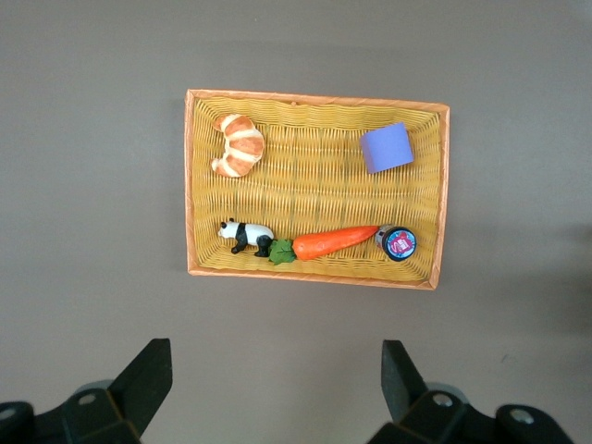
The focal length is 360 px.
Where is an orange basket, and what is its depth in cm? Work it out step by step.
Position in the image: (439, 194)
Edge pixels: (184, 181), (447, 196)
Size in pixels = sqrt((447 - 184)**2 + (196 - 181)**2) = 263 px
Physical size ~ 40.0 cm
Depth = focal length * physical size / size in pixels = 360 * 40.0 / 263 = 54.8 cm
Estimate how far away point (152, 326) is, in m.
0.64
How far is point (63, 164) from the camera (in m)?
0.61
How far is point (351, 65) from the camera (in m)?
0.59
